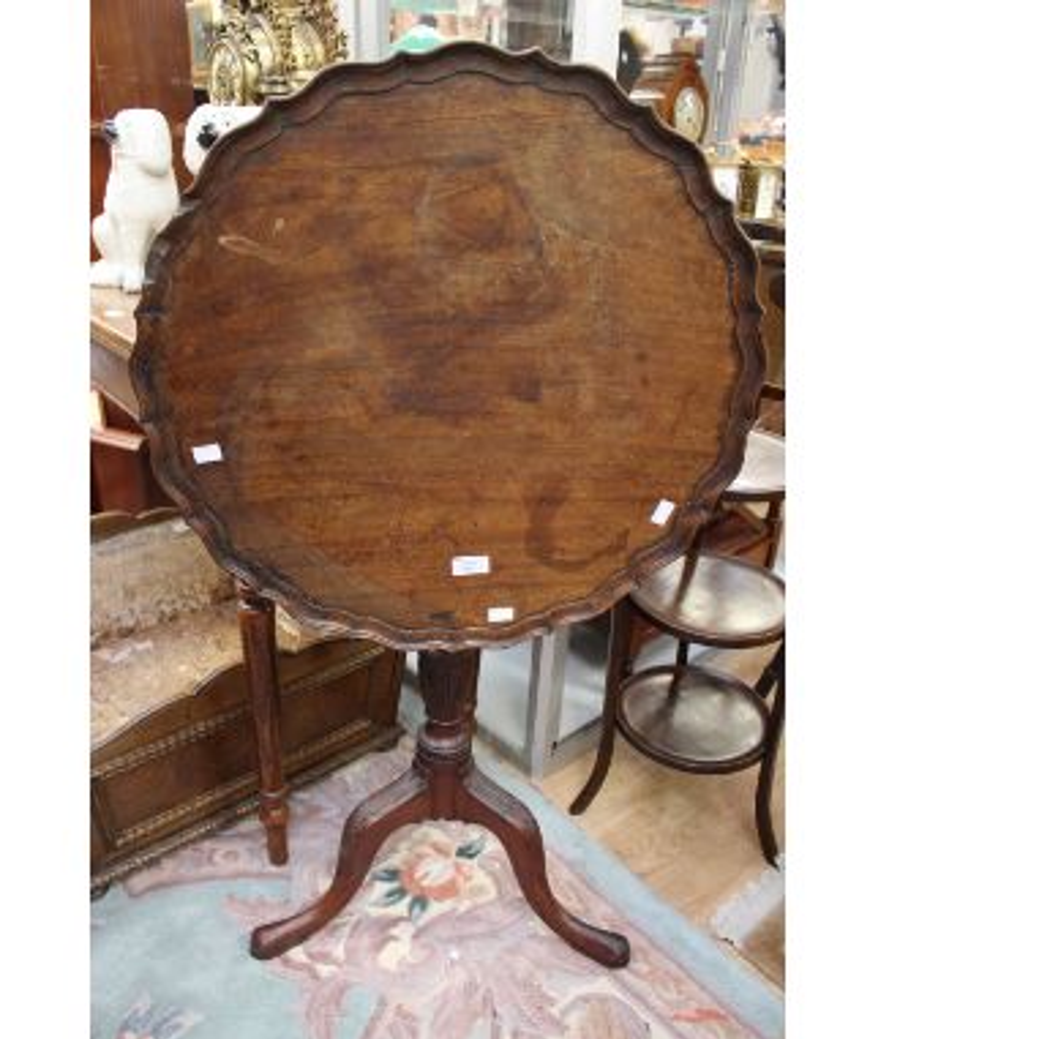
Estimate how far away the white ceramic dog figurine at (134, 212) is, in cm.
151.0
